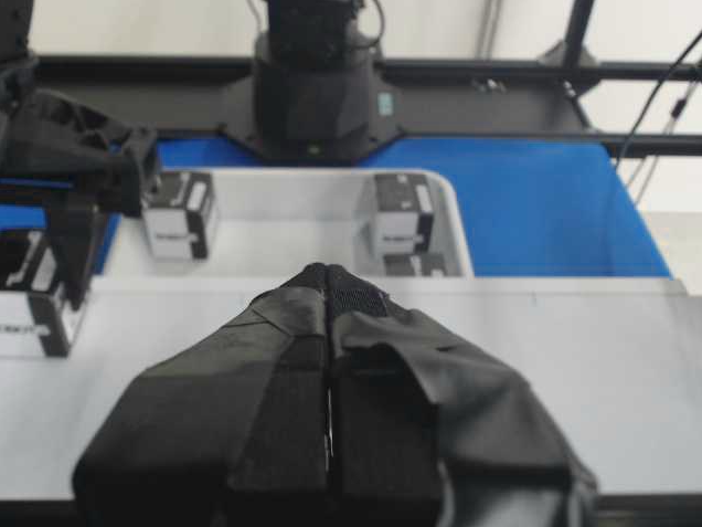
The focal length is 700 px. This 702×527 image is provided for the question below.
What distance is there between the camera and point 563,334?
0.464m

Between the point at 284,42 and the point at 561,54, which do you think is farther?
the point at 561,54

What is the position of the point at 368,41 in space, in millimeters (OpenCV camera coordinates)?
(18, -229, 724)

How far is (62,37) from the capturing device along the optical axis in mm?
1487

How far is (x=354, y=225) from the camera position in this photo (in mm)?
656

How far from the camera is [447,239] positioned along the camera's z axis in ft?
1.981

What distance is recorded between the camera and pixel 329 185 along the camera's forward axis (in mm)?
651

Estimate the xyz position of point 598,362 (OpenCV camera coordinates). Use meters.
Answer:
(0.157, 0.063, 0.449)

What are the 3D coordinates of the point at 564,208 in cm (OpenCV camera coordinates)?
(20.6, -5.3, 68.1)

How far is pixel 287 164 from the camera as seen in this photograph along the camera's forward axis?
0.705m

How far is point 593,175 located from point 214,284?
431 mm

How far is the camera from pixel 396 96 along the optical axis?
0.817 metres

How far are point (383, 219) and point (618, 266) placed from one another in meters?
0.213

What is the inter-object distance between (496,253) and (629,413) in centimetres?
22.9

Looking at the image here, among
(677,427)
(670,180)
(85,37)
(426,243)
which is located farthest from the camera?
(670,180)

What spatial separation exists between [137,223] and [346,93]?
0.821 ft

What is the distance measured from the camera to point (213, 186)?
631mm

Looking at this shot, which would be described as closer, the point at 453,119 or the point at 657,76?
the point at 453,119

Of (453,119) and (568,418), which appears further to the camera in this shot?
(453,119)

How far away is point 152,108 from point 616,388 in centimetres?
59.6

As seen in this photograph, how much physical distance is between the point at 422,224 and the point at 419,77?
1.161ft

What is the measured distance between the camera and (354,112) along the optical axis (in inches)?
28.97

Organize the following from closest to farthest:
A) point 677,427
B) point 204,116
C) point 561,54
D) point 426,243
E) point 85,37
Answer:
1. point 677,427
2. point 426,243
3. point 204,116
4. point 561,54
5. point 85,37
